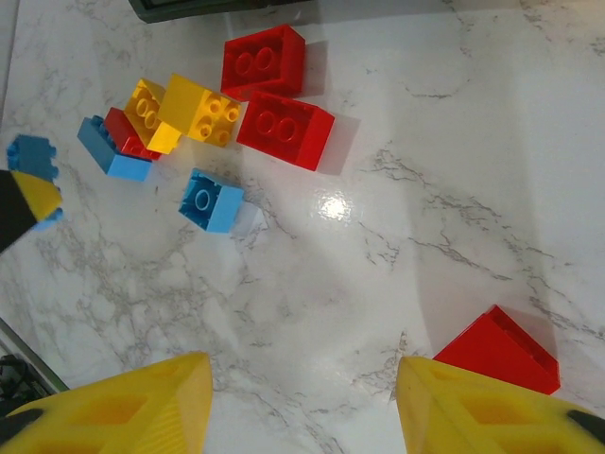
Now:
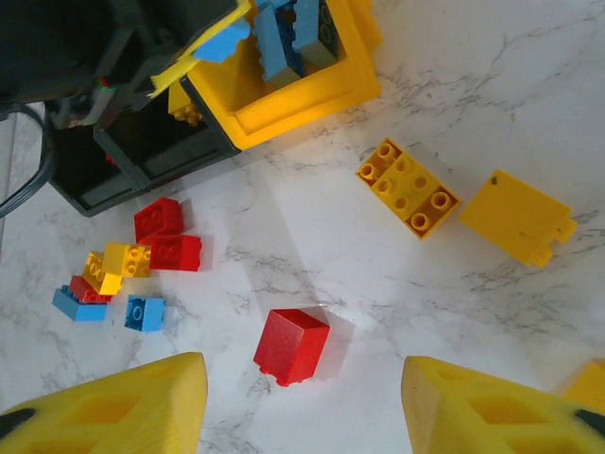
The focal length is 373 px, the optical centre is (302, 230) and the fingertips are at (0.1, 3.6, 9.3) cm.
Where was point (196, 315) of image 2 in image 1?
[292, 234]
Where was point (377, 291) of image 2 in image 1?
out of view
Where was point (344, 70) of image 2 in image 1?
out of view
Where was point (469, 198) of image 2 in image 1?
out of view
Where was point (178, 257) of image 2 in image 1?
[294, 141]
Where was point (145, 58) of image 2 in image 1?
out of view
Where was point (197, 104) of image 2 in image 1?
out of view
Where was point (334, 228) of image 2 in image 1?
out of view
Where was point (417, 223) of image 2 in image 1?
out of view
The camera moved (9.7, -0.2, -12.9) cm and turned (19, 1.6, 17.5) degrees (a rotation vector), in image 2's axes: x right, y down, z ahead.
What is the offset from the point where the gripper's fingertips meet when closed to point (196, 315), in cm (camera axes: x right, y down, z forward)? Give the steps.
Match in image 1: (292, 234)
Lens distortion: small
With the camera's turn undone = (292, 234) rotated by (-19, -1.6, -17.5) degrees = (302, 366)
Shift in x = 302 − 196 = 106 px
Pixels from centre = 302 − 302 = 0 px
Depth = (focal length × move right − pixels from centre × move ahead) / shift = (373 × 9.7 − 0 × (-12.9)) / 106 = (3618.1 − 0) / 106 = 3618.1 / 106 = 34.1 cm
Right of the camera = (x − centre x) × depth / focal length = (196 − 302) × 34.1 / 373 = -9.7 cm
Down from the camera = (y − centre y) × depth / focal length = (315 − 230) × 34.1 / 373 = 7.8 cm
From the fingertips = (right, down, depth) − fingertips = (-9.7, 7.8, 34.1) − (0.1, 3.6, 9.3) = (-9.8, 4.2, 24.8) cm
Between the fingers? no
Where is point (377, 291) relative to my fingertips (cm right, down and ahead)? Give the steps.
Match in image 1: out of view, so can't triangulate
Estimated depth ≈ 24.3 cm
Right of the camera = (x − centre x) × depth / focal length = (377 − 302) × 24.3 / 373 = 4.9 cm
Down from the camera = (y − centre y) × depth / focal length = (291 − 230) × 24.3 / 373 = 4.0 cm
From the fingertips = (right, down, depth) − fingertips = (4.9, 4.0, 24.3) − (0.1, 3.6, 9.3) = (4.8, 0.4, 15.0) cm
Between the fingers? no
